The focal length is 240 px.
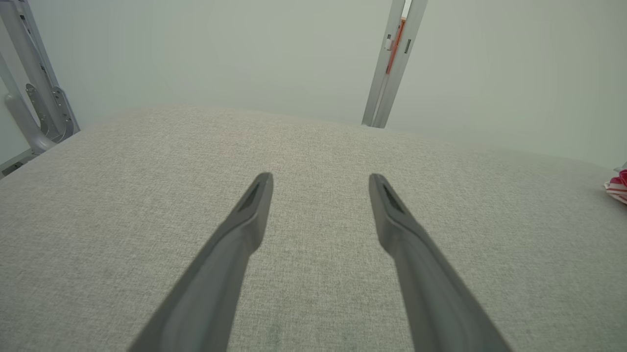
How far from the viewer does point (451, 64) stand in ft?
2.11

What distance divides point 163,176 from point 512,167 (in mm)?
502

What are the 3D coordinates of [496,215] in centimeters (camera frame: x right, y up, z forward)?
(21.0, -5.5, 26.7)

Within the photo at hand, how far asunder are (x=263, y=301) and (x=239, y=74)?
662 mm

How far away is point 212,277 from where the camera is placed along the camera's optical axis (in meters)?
0.06

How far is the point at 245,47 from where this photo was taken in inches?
25.54

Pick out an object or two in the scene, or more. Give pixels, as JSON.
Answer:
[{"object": "garment", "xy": [618, 186]}]

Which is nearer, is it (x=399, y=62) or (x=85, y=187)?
(x=85, y=187)

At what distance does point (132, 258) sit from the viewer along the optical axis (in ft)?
0.59

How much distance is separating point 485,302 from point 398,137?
0.28 m

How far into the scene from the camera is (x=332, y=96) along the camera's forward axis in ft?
2.35

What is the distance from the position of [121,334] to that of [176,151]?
20.5 centimetres

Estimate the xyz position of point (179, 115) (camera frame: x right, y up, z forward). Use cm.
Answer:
(-21.7, 8.5, 38.6)

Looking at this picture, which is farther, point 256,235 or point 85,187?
point 85,187

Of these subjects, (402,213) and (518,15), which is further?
(518,15)

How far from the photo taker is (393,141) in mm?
401

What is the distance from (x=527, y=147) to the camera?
0.77 meters

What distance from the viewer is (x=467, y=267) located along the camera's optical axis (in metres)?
0.21
